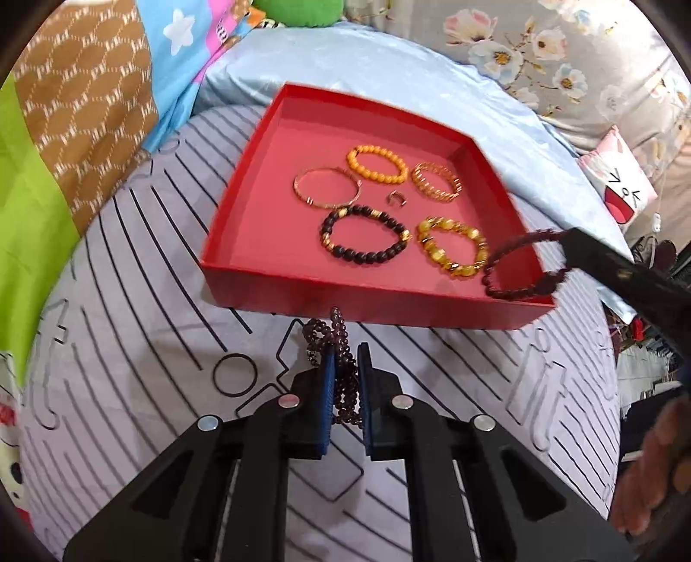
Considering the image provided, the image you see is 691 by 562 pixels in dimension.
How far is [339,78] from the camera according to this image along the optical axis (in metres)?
0.285

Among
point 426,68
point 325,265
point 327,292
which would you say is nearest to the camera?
point 327,292

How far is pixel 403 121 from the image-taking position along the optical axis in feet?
0.869

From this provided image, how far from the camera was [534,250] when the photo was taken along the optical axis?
0.186 meters

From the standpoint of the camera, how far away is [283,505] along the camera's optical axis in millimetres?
42

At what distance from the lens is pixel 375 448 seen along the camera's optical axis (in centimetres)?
6.1

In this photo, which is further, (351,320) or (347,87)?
(347,87)

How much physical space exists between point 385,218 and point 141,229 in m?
0.196

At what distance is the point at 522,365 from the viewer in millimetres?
184

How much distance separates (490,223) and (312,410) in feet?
0.833

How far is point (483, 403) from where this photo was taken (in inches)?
6.28

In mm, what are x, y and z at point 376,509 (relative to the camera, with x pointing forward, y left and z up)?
(111, -18, -132)

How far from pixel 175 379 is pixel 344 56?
1.803ft

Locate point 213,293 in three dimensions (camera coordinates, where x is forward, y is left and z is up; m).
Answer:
(0.131, 0.071, -0.006)

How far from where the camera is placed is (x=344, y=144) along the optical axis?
26.0 cm

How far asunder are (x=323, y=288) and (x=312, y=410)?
0.062 meters

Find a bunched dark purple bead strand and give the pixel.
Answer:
[334, 333]

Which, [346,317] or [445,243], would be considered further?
[445,243]
